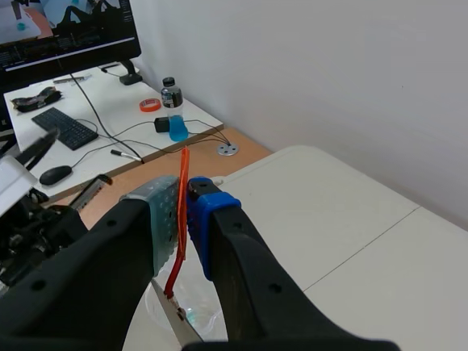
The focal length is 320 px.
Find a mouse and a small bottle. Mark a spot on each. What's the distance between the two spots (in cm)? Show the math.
Mouse: pixel (55, 175), depth: about 102.9 cm
Small bottle: pixel (169, 94), depth: about 103.8 cm
Offset in the image plane: about 45.8 cm
Depth offset = 103.8 - 102.9 = 0.9 cm
Distance = sqrt(offset in the image plane^2 + depth offset^2) = sqrt(45.8^2 + 0.9^2) = 45.8 cm
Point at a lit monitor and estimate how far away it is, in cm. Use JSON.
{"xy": [48, 22], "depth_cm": 119.4}
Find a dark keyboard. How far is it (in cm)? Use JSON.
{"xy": [68, 128], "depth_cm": 128.2}
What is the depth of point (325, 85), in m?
0.746
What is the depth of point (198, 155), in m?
1.088
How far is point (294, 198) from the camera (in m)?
0.564
